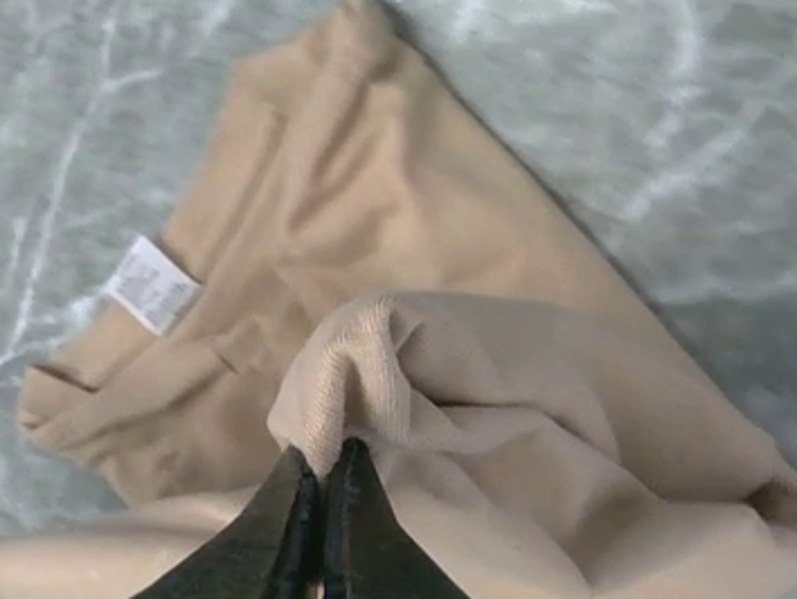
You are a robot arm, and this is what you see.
[INFO] the white label breadth: 3 cm
[INFO] the beige cloth at pixel (563, 462) depth from viewpoint: 23 cm
[INFO] range to the white label: 35 cm
